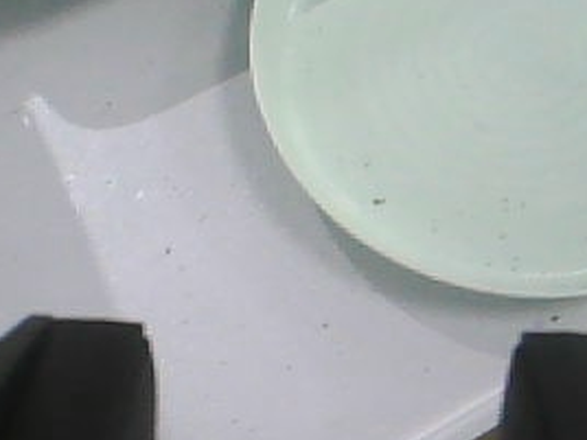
Prompt: distance from camera to the spot at pixel (382, 18)?
A) 0.378 m
B) 0.210 m
Response: A) 0.378 m

Prompt: Judging from the image, how far is the spot at pixel (491, 90) from the spot at pixel (283, 233)?
A) 0.087 m
B) 0.147 m
Response: A) 0.087 m

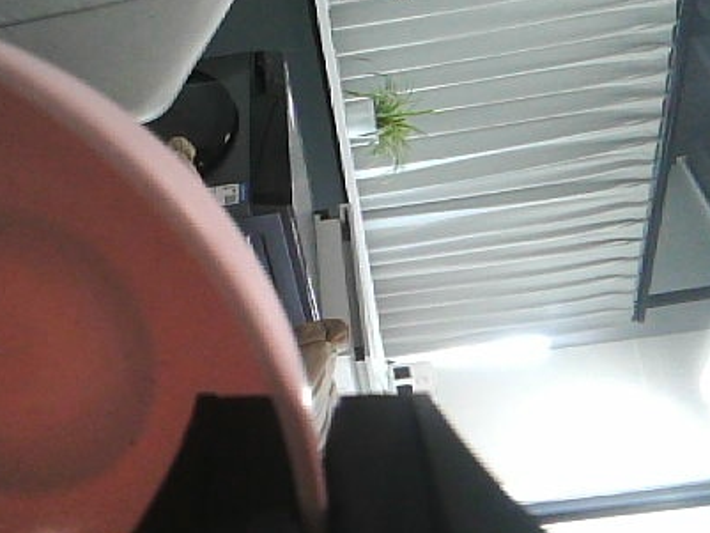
Prompt: distance from camera to the spot at pixel (29, 385)?
A) 0.172 m
B) 0.117 m
Response: A) 0.172 m

Prompt: Judging from the image, how far is the spot at pixel (121, 374) from the spot at pixel (64, 151)?
A) 0.090 m
B) 0.049 m
C) 0.167 m
Response: B) 0.049 m

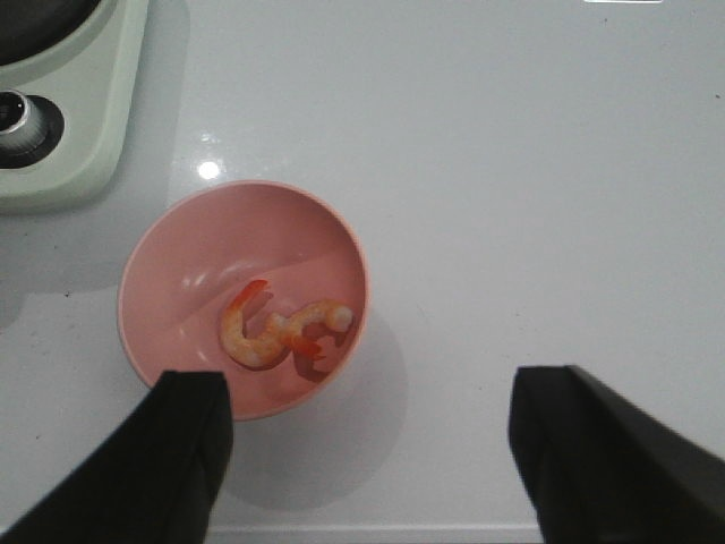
Prompt: distance from camera to the spot at pixel (534, 71)?
A) 0.794 m
B) 0.434 m
Response: B) 0.434 m

Prompt: Judging from the image, how far is the spot at pixel (135, 315) from the spot at pixel (364, 292)?
A) 0.201 m
B) 0.320 m
C) 0.126 m
Response: C) 0.126 m

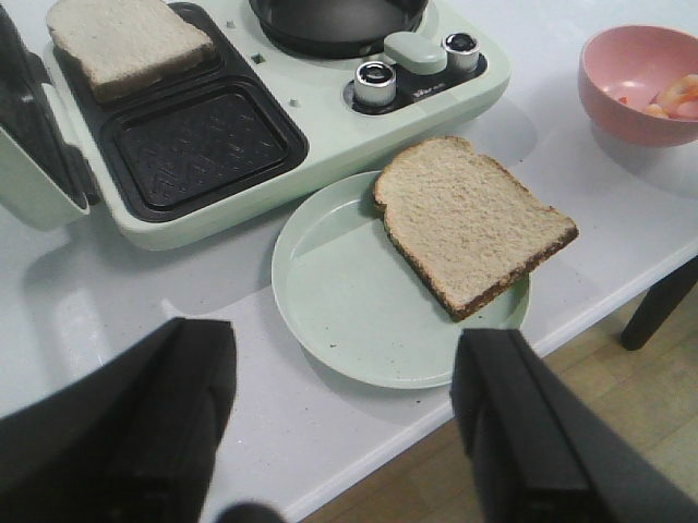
Prompt: distance from camera to the spot at pixel (255, 281)?
A) 0.404 m
B) 0.264 m
Response: A) 0.404 m

Prompt: Judging from the image, how far is the spot at pixel (255, 281) from the spot at pixel (642, 62)?
A) 0.415 m
B) 0.225 m
C) 0.765 m
Response: A) 0.415 m

